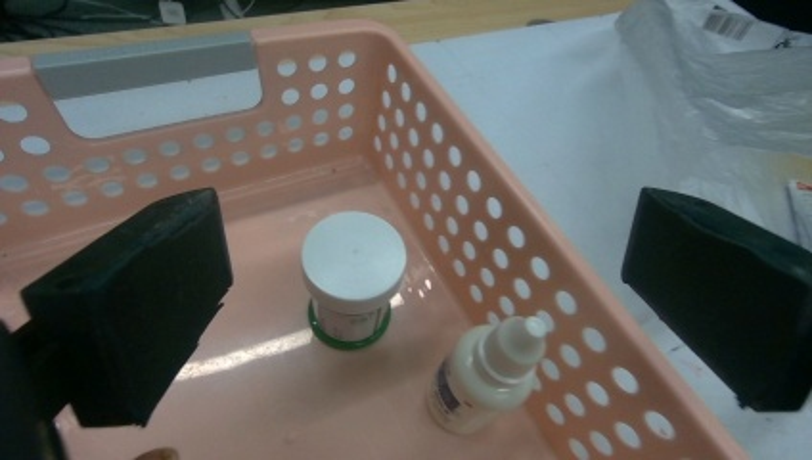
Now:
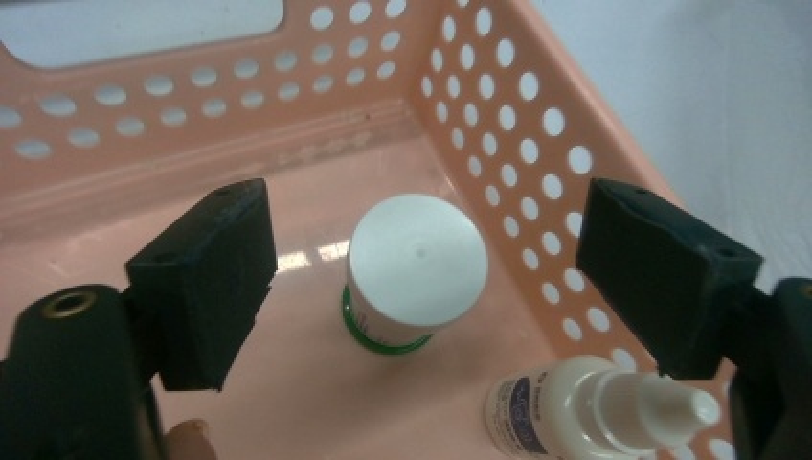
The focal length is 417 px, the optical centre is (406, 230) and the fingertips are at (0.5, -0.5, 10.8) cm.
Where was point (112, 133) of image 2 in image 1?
[133, 185]
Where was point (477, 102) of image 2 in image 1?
[409, 150]
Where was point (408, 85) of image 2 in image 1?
[365, 144]
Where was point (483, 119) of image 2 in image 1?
[415, 162]
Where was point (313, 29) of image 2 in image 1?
[284, 104]
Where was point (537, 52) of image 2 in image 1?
[438, 108]
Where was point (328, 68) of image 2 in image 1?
[299, 132]
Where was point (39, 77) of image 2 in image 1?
[87, 145]
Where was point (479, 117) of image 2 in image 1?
[412, 161]
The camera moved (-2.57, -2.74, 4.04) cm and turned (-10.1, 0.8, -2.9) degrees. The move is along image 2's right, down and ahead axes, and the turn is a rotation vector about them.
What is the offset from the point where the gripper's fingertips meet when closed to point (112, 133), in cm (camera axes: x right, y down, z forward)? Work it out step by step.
Match in image 1: (133, 185)
Lens distortion: small
Corrected for the turn = (133, 185) rotated by (10.1, -0.8, 2.9) degrees = (118, 93)
Disparity in y = 93 - 133 = -40 px
Pixels from centre = 93 - 230 = -137 px
Depth = (focal length * move down - pixels from centre * move ahead) / disparity = (417 * (-2.74) - (-137) * 4.04) / (-40) = (-1142.58 - (-553.48)) / (-40) = -589.1 / (-40) = 14.7 cm
Right of the camera ≈ -10.5 cm
Down from the camera ≈ -3.5 cm
From the fingertips = (right, down, depth) - fingertips = (-10.5, -3.5, 14.7) - (0.5, -0.5, 10.8) = (-11.0, -3.0, 3.9) cm
Between the fingers? no
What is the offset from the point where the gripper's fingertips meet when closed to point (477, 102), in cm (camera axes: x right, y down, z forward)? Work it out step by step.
Match in image 1: (409, 150)
Lens distortion: small
Corrected for the turn = (409, 150) rotated by (10.1, -0.8, 2.9) degrees = (409, 70)
Disparity in x = 409 - 477 = -68 px
Pixels from centre = 409 - 406 = 3 px
Depth = (focal length * move right - pixels from centre * move ahead) / disparity = (417 * (-2.57) - 3 * 4.04) / (-68) = (-1071.69 - 12.12) / (-68) = -1083.81 / (-68) = 15.9 cm
Right of the camera = (x - centre x) * depth / focal length = (477 - 406) * 15.9 / 417 = 2.7 cm
Down from the camera = (y - centre y) * depth / focal length = (102 - 230) * 15.9 / 417 = -4.9 cm
From the fingertips = (right, down, depth) - fingertips = (2.7, -4.9, 15.9) - (0.5, -0.5, 10.8) = (2.2, -4.4, 5.1) cm
Between the fingers? no
